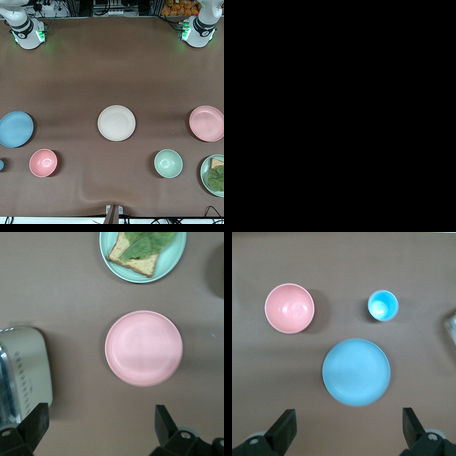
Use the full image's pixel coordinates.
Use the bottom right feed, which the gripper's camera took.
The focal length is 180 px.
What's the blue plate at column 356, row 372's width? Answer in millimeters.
205mm

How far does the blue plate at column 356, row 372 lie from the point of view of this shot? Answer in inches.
21.7in

